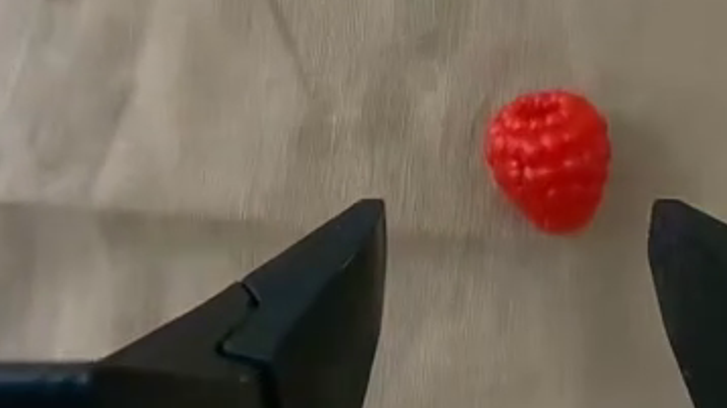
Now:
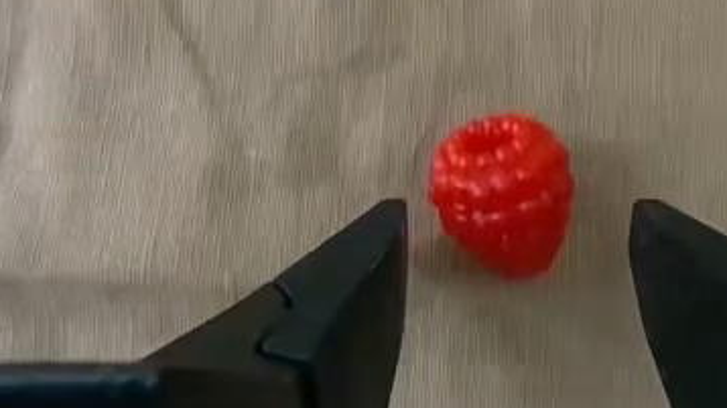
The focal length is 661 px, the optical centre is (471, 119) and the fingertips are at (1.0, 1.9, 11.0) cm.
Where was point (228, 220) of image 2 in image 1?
[312, 171]
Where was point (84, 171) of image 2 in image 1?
[193, 128]
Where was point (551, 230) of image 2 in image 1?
[591, 188]
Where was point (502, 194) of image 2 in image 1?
[550, 154]
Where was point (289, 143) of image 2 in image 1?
[365, 109]
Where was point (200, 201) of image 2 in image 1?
[289, 155]
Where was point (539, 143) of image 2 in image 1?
[582, 113]
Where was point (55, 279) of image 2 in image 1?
[170, 213]
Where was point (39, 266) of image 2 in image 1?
[156, 203]
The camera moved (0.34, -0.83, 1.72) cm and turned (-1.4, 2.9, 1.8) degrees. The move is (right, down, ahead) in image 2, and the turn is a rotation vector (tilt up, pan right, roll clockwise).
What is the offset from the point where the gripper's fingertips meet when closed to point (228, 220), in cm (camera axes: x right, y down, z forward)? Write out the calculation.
Same point in image 1: (312, 171)
Lens distortion: small
Without the rotation = (312, 171) rotated by (1.4, -2.9, -1.8) degrees = (278, 161)
Disparity in y = 161 - 220 = -59 px
Pixels from centre = 161 - 119 = 42 px
Depth = (focal length * move down - pixels from centre * move ahead) / disparity = (661 * (-0.83) - 42 * 1.72) / (-59) = (-548.63 - 72.24) / (-59) = -620.87 / (-59) = 10.5 cm
Right of the camera = (x - centre x) * depth / focal length = (228 - 471) * 10.5 / 661 = -3.9 cm
Down from the camera = (y - centre y) * depth / focal length = (220 - 119) * 10.5 / 661 = 1.6 cm
Offset = (right, down, depth) - fingertips = (-3.9, 1.6, 10.5) - (1.0, 1.9, 11.0) = (-4.9, -0.3, -0.5) cm
Is that point where the fingertips would close? maybe
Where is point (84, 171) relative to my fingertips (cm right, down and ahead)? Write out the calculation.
Same point in image 1: (193, 128)
Lens distortion: small
Without the rotation = (193, 128) rotated by (1.4, -2.9, -1.8) degrees = (153, 121)
Disparity in x = 153 - 84 = 69 px
Pixels from centre = 153 - 471 = -318 px
Depth = (focal length * move right - pixels from centre * move ahead) / disparity = (661 * 0.34 - (-318) * 1.72) / 69 = (224.74 - (-546.96)) / 69 = 771.7 / 69 = 11.2 cm
Right of the camera = (x - centre x) * depth / focal length = (84 - 471) * 11.2 / 661 = -6.6 cm
Down from the camera = (y - centre y) * depth / focal length = (171 - 119) * 11.2 / 661 = 0.9 cm
Offset = (right, down, depth) - fingertips = (-6.6, 0.9, 11.2) - (1.0, 1.9, 11.0) = (-7.6, -1.0, 0.2) cm
Is that point where the fingertips would close? no
